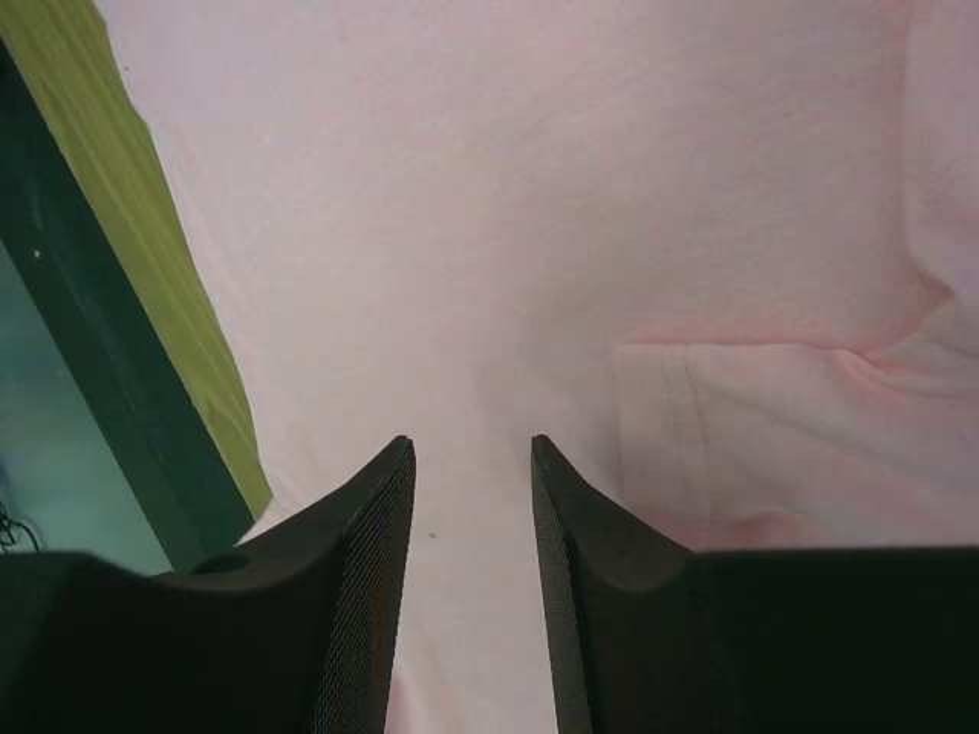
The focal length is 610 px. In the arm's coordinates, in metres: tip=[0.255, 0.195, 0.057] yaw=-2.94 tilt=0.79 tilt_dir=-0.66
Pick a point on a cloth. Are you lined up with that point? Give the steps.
Cloth: pixel (664, 236)
Going straight down, the gripper lands at: (545, 403)
Offset right in the picture ≈ 0.033 m
Offset up in the picture ≈ 0.050 m
Picture right, in the arm's axes = (cos(yaw), sin(yaw)) = (cos(-2.94), sin(-2.94)) = (-0.980, -0.200)
Picture up, in the arm's axes = (-sin(yaw), cos(yaw)) = (0.200, -0.980)
Move = offset right × picture right + offset up × picture up = 0.033 × (-0.980, -0.200) + 0.050 × (0.200, -0.980) = (-0.022, -0.056) m
Goal = tip + move = (0.255, 0.195) + (-0.022, -0.056) = (0.233, 0.139) m
Distance to move = √((-0.022)² + (-0.056)²) = 0.060 m
Lined up (within 0.02 m)? 0.060 ≥ 0.02, so no
